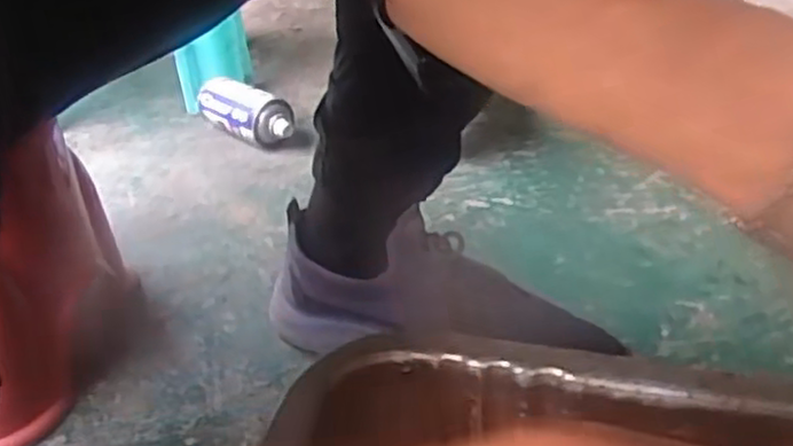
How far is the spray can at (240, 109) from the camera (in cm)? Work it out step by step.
Edges: (199, 91), (294, 133)
Real size: about 13.5 cm
Size in pixels = sqrt((294 - 199)^2 + (133 - 91)^2) = 104 px
Focal length: about 790 px
Depth = focal length * real size / size in pixels = 790 * 13.5 / 104 = 102.5 cm
